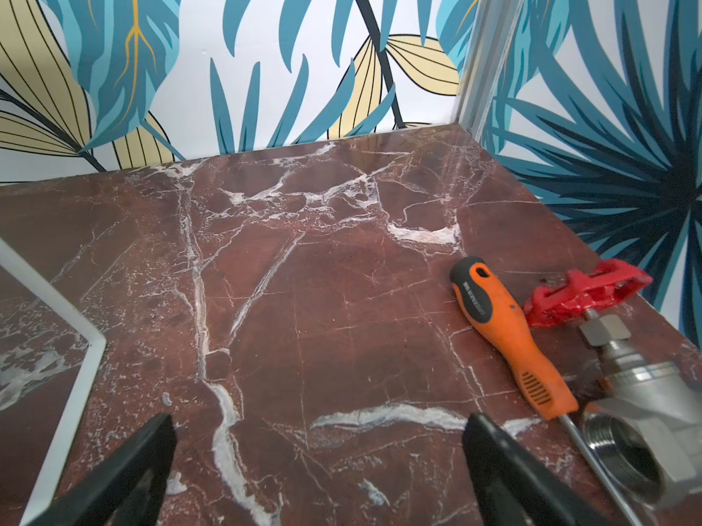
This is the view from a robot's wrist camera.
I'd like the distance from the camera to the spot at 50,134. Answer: 33.4 cm
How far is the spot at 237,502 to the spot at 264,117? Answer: 39.7 cm
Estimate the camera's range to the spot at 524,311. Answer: 20.9 cm
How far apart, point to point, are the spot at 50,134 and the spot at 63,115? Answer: 3.4 cm
